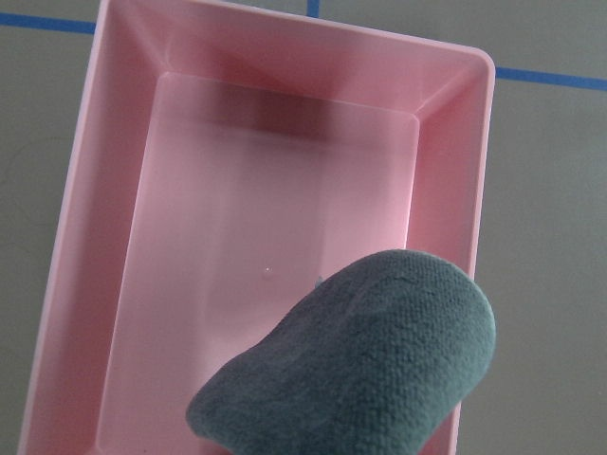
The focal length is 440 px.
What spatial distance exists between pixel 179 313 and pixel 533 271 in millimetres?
304

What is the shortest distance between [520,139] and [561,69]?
3.10 inches

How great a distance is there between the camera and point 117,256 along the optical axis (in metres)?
0.332

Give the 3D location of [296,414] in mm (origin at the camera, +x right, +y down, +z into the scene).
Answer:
(-3, 62, 144)

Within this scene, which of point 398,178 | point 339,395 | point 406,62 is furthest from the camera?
point 398,178

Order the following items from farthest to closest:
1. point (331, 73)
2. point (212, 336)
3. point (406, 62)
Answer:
point (212, 336) → point (331, 73) → point (406, 62)

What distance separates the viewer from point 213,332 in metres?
0.352

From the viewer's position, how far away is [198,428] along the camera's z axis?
0.176m

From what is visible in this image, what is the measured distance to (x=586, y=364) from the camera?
15.10 inches

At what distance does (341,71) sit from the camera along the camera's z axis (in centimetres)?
32.6

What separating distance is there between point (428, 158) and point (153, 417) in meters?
0.300

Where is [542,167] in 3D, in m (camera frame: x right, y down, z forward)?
(0.212, -0.052, 0.390)

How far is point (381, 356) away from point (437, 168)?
0.745 ft

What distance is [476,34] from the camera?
0.392 m

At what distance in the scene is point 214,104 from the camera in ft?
1.193

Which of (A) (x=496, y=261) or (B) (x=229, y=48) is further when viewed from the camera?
(A) (x=496, y=261)

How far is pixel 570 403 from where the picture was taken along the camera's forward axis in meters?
0.380

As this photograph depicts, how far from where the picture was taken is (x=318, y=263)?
0.364 m

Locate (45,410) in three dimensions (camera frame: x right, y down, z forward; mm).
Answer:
(-150, 107, 252)

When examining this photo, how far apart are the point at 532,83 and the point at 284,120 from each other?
0.228 meters

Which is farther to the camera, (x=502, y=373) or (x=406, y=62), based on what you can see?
(x=502, y=373)

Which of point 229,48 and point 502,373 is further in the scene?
point 502,373

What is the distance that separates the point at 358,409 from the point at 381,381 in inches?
0.44
